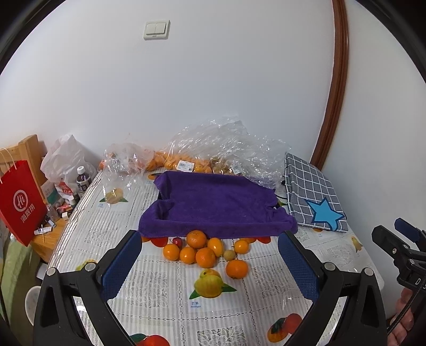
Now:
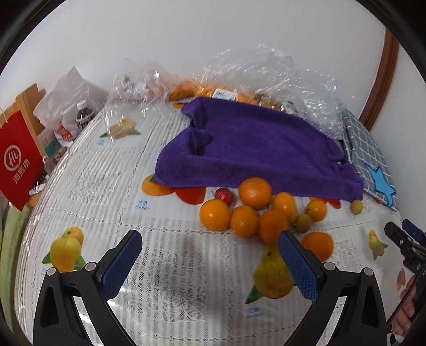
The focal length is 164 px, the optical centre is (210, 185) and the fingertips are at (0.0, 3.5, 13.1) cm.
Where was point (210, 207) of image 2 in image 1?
[168, 247]
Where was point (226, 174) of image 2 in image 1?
[179, 229]
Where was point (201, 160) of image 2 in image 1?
[163, 222]
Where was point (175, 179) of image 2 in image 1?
[150, 233]
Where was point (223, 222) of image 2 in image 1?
[176, 256]
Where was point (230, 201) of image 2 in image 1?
[181, 244]
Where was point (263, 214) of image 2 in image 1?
[199, 251]
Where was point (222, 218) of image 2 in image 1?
[175, 254]
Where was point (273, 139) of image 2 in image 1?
[218, 198]
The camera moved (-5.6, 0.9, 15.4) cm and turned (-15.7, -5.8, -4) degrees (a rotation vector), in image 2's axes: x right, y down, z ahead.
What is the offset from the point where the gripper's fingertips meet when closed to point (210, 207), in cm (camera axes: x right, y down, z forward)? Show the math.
Match in image 1: (168, 247)
Lens distortion: too large to triangulate
Depth by eye: about 16.8 cm
Right of the camera = (x - centre x) * depth / focal length = (210 - 210) * 16.8 / 164 = 0.0 cm
Down from the camera = (y - centre y) * depth / focal length = (207 - 185) * 16.8 / 164 = 2.3 cm
Offset = (right, down, depth) - fingertips = (0.0, 2.3, 16.8) - (0.0, 3.5, 13.1) = (0.0, -1.2, 3.7) cm
Between the fingers? no
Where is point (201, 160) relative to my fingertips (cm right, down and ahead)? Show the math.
Match in image 1: (163, 222)
Lens distortion: too large to triangulate
Depth by eye: about 19.5 cm
Right of the camera = (x - centre x) * depth / focal length = (201 - 210) * 19.5 / 164 = -1.1 cm
Down from the camera = (y - centre y) * depth / focal length = (160 - 185) * 19.5 / 164 = -3.0 cm
Offset = (right, down, depth) - fingertips = (-1.1, -3.0, 19.5) - (0.0, 3.5, 13.1) = (-1.1, -6.5, 6.4) cm
Between the fingers? no
